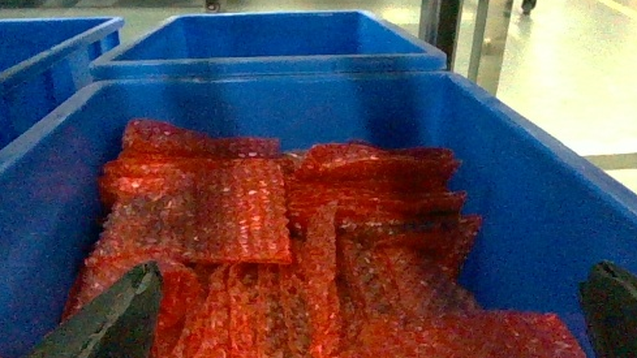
The TCP must translate sideways to align with the blue bin at (x=624, y=214), by thirteen centimetres to the right.
The forward offset of the blue bin at (x=624, y=214) from the gripper's fingertips along the approach axis is thirteen centimetres.
